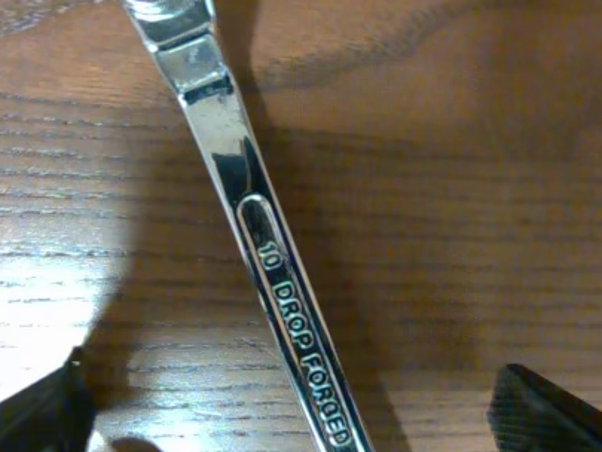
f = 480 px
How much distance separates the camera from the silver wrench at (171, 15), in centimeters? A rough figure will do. Approx. 8 centimetres.
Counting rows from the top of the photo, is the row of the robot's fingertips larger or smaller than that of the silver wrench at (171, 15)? Larger.
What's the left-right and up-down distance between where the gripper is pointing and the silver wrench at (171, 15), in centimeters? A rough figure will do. Left 2 centimetres, up 7 centimetres.
